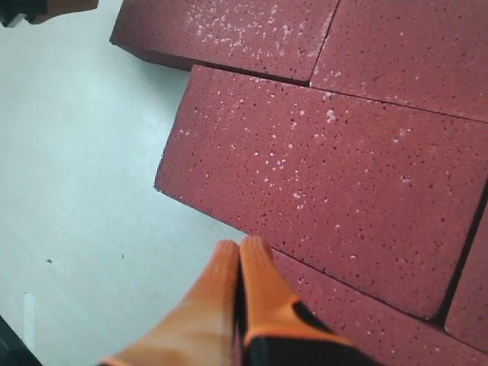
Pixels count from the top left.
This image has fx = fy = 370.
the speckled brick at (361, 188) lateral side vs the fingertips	Right.
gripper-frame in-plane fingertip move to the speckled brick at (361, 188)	Right: 3.1 in, then down: 1.0 in.
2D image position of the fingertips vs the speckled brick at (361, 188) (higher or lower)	Lower.
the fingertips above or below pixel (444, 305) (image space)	Above.
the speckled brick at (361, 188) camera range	9.6 in.
